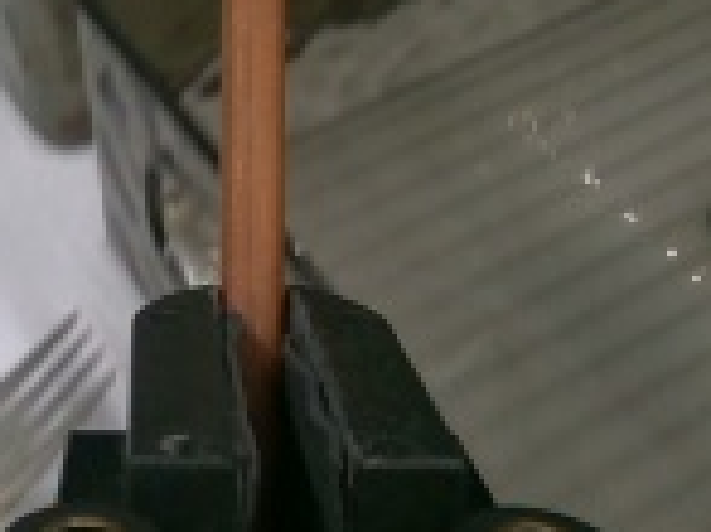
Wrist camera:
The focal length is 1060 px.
Could you estimate how far the spot at (70,210) is from the camera in millimetres?
=> The distance between the lens and the spot at (70,210) is 252 mm.
For this image, determine the depth of the spot at (195,89). [millimetres]
=> The z-distance from the camera to the spot at (195,89) is 235 mm.
please estimate depth for the spot at (326,249)
[millimetres]
=> The distance from the camera to the spot at (326,249) is 252 mm.
What's the camera's distance to the spot at (374,524) in millimetres?
=> In camera coordinates, the spot at (374,524) has a depth of 73 mm.
